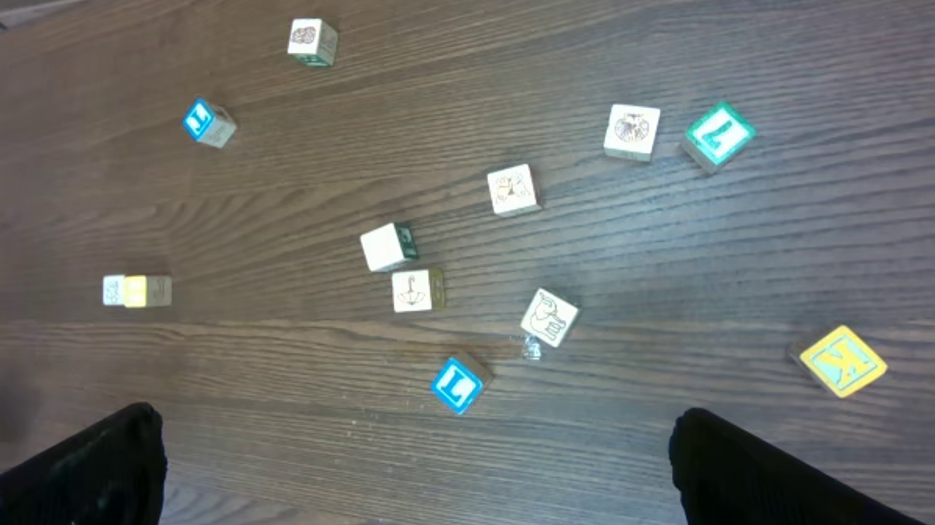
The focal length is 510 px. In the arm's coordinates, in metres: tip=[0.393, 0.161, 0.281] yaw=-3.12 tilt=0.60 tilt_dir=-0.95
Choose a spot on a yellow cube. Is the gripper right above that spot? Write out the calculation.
Yellow cube: at (843, 363)
Going straight down, the gripper lands at: (571, 319)
Offset right in the image ≈ 0.148 m
Offset up in the image ≈ -0.018 m
Image right, in the arm's axes = (cos(yaw), sin(yaw)) = (cos(-3.12), sin(-3.12)) = (-1.000, -0.022)
Image up, in the arm's axes = (-sin(yaw), cos(yaw)) = (0.022, -1.000)
Move = offset right * image right + offset up * image up = 0.148 * (-1.000, -0.022) + (-0.018) * (0.022, -1.000) = (-0.148, 0.015) m
Target = tip + move = (0.393, 0.161) + (-0.148, 0.015) = (0.245, 0.176) m
Length of the move = sqrt((-0.148)^2 + 0.015^2) = 0.149 m
Lined up (within 0.02 m)? 0.149 >= 0.02, so no
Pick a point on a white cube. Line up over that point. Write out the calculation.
White cube: at (630, 136)
Going straight down, the gripper lands at: (571, 319)
Offset right in the image ≈ 0.039 m
Offset up in the image ≈ 0.119 m
Image right, in the arm's axes = (cos(yaw), sin(yaw)) = (cos(-3.12), sin(-3.12)) = (-1.000, -0.022)
Image up, in the arm's axes = (-sin(yaw), cos(yaw)) = (0.022, -1.000)
Move = offset right * image right + offset up * image up = 0.039 * (-1.000, -0.022) + 0.119 * (0.022, -1.000) = (-0.036, -0.120) m
Target = tip + move = (0.393, 0.161) + (-0.036, -0.120) = (0.357, 0.041) m
Length of the move = sqrt((-0.036)^2 + (-0.120)^2) = 0.125 m
Already lined up (within 0.02 m)? 0.125 >= 0.02, so no
